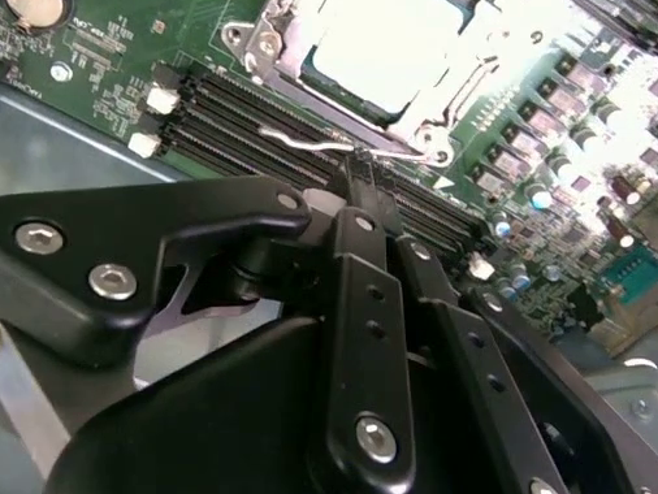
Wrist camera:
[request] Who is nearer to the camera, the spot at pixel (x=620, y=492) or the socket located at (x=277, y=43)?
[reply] the spot at pixel (x=620, y=492)
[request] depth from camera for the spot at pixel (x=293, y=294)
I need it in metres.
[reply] ~0.112 m
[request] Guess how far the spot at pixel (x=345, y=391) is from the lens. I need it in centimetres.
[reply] ~6.8 cm
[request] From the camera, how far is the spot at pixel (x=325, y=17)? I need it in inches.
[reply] ~6.8 in
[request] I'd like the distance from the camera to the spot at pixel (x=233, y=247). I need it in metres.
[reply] ~0.104 m
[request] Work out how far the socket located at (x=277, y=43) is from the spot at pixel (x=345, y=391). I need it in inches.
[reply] ~5.7 in
